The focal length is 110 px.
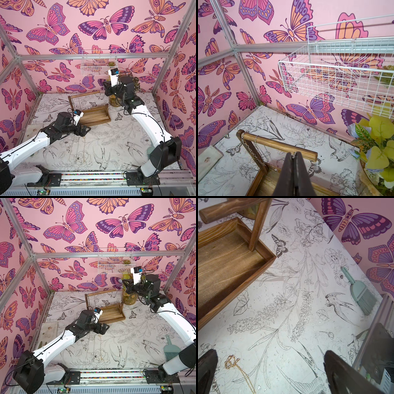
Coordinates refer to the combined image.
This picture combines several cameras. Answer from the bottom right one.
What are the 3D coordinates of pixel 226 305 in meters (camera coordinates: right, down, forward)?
(-0.153, 0.021, 0.216)

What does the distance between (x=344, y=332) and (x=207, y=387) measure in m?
0.396

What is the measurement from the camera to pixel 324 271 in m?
0.456

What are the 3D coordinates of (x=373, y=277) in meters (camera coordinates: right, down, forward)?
(0.374, -0.086, 0.651)

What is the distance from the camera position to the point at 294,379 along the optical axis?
0.258 m

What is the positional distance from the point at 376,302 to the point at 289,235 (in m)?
0.453

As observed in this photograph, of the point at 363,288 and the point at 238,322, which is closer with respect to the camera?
the point at 238,322

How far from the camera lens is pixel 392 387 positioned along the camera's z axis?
1.382 ft

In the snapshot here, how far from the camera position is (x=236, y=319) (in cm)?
22.3

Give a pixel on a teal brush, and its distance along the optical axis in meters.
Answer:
(360, 289), 0.529 meters

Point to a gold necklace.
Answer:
(232, 361)

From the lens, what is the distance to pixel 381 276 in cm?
63.4

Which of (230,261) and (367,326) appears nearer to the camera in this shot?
(230,261)

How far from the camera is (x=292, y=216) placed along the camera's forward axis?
0.473 metres

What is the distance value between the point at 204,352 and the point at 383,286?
2.504 ft

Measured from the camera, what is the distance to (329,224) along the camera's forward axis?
0.645 m

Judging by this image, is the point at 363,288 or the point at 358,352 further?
the point at 363,288

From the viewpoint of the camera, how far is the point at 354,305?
0.481 m

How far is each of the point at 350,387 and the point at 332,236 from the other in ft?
2.045
